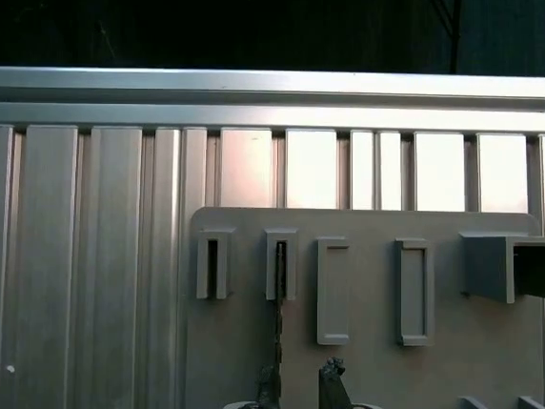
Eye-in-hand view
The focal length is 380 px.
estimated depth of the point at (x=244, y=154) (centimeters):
23.0
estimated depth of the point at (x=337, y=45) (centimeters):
108.4
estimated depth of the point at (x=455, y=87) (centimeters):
23.7
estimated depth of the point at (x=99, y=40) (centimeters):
107.8
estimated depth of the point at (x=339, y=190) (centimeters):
23.2
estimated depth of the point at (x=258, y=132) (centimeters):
23.2
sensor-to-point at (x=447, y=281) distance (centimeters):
22.1
